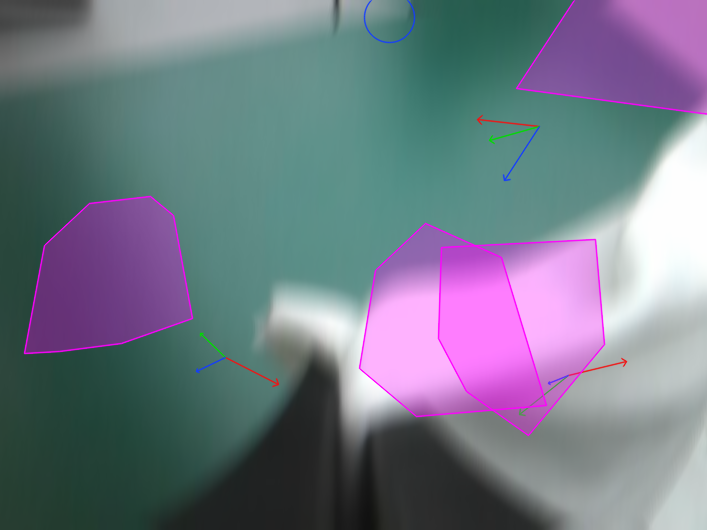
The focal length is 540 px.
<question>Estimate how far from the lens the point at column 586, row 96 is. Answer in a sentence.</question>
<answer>Measured from the camera, the point at column 586, row 96 is 673mm away.</answer>
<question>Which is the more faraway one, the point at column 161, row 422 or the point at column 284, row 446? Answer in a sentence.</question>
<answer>Between the point at column 284, row 446 and the point at column 161, row 422, the one that lies farther from the camera is the point at column 161, row 422.</answer>
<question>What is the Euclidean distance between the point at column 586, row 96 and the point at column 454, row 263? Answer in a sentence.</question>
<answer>Measured point to point, the point at column 586, row 96 and the point at column 454, row 263 are 306mm apart.</answer>
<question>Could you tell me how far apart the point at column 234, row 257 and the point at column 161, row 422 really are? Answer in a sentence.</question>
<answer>A string stretched from the point at column 234, row 257 to the point at column 161, row 422 would measure 154mm.</answer>
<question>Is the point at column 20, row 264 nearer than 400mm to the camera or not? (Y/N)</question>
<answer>N</answer>
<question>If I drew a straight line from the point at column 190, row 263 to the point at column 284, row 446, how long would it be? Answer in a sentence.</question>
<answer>The point at column 190, row 263 and the point at column 284, row 446 are 446mm apart.</answer>
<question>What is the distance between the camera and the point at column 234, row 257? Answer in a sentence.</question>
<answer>Relative to the camera, the point at column 234, row 257 sits at a depth of 509mm.</answer>
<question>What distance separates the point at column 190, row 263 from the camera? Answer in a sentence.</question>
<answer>In camera coordinates, the point at column 190, row 263 has a depth of 501mm.</answer>
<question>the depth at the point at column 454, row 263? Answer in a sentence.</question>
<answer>The image puts the point at column 454, row 263 at a depth of 533mm.</answer>
